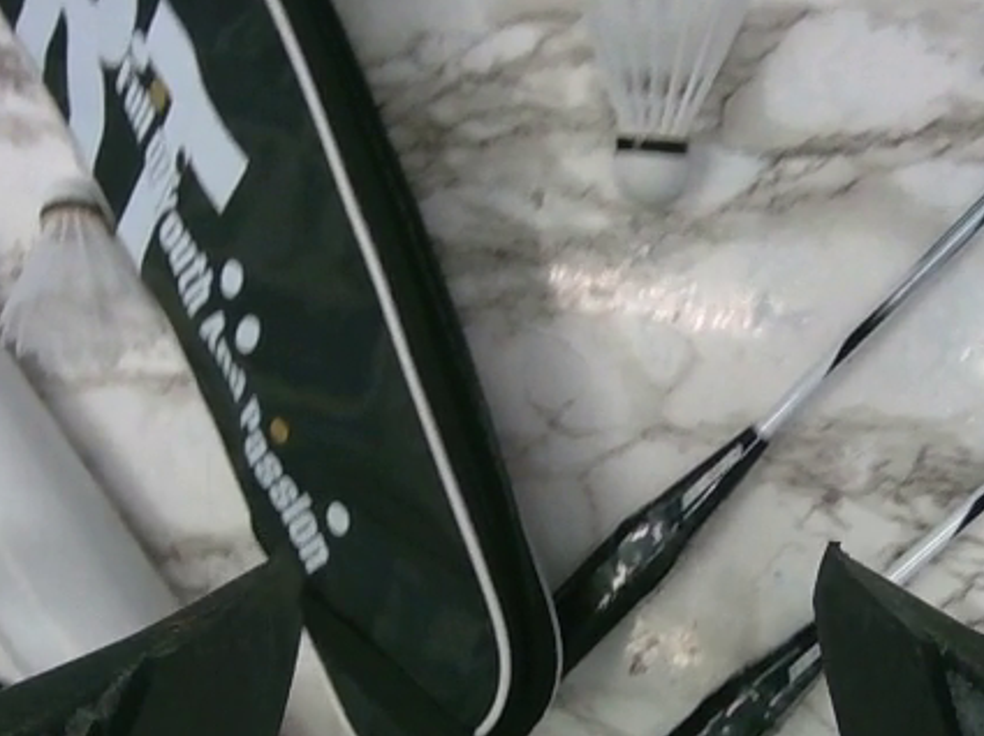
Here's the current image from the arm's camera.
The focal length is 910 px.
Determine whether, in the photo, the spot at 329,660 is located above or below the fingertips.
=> below
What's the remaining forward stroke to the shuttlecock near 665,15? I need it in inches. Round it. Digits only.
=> 9
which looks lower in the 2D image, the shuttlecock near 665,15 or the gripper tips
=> the gripper tips
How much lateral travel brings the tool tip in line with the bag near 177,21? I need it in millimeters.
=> left by 147
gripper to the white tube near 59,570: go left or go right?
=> left
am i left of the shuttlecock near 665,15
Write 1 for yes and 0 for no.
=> 1
